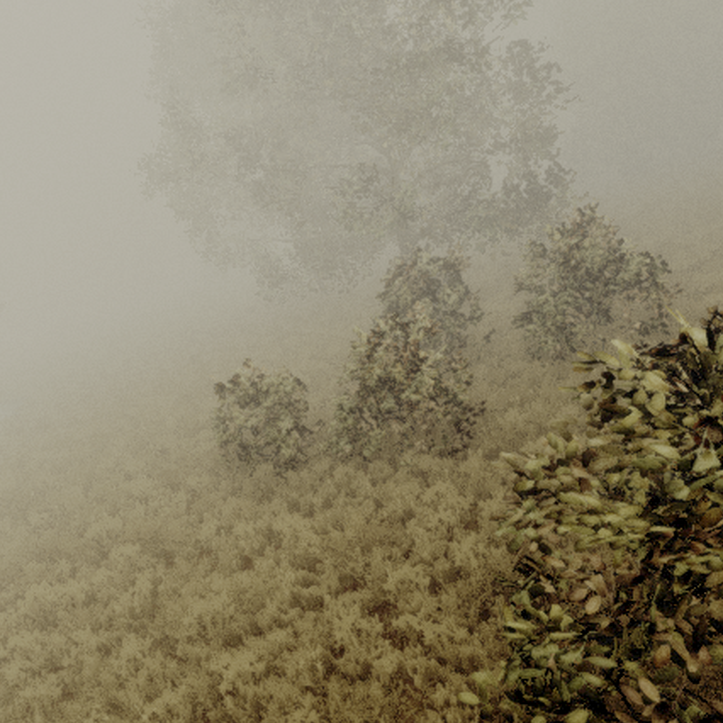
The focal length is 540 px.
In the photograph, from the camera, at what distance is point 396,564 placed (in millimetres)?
6967

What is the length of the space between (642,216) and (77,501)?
2706cm

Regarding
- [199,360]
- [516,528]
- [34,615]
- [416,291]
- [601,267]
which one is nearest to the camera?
[516,528]

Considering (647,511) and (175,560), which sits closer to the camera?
(647,511)

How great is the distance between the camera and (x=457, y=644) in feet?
18.5

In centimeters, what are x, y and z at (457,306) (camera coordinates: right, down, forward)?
(242, -138, 1468)

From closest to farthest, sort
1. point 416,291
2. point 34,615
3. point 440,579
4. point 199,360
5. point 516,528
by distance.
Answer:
point 516,528 < point 440,579 < point 34,615 < point 416,291 < point 199,360

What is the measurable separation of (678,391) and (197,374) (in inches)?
713

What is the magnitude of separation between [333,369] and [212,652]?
11.3 meters

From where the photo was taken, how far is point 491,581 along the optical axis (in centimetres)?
646

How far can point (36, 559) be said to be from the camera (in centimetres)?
988

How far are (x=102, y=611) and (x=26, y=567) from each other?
6.19ft

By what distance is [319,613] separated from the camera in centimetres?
659

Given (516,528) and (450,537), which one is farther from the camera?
(450,537)

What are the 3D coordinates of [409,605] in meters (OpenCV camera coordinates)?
(0.56, 2.97, 6.49)

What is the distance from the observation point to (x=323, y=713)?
15.8 feet

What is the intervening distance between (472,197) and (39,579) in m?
20.0

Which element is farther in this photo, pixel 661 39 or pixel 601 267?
pixel 661 39

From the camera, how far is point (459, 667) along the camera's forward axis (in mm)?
5690

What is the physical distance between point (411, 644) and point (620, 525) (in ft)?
11.6
